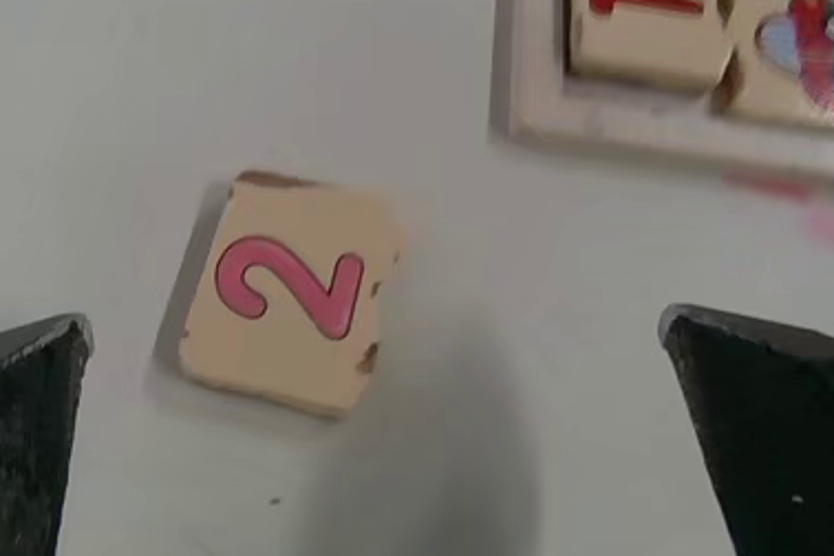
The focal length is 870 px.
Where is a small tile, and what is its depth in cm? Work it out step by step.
Position in the image: (285, 309)
Edges: (205, 267), (378, 313)
Size in the image = sqrt((378 - 205)**2 + (313 - 267)**2) = 179 px
True size ~ 2.6 cm
Distance = focal length * true size / size in the image = 870 * 2.6 / 179 = 12.6 cm
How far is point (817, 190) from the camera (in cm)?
14.5
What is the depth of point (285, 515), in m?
0.115
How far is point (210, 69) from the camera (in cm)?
15.2
